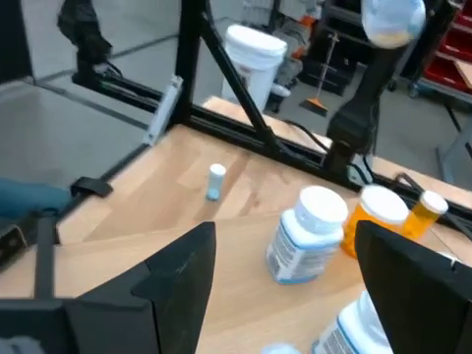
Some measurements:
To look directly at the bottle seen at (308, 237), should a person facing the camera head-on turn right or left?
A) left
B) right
A
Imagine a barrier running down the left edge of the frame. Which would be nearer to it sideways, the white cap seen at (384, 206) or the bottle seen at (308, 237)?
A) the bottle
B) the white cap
A
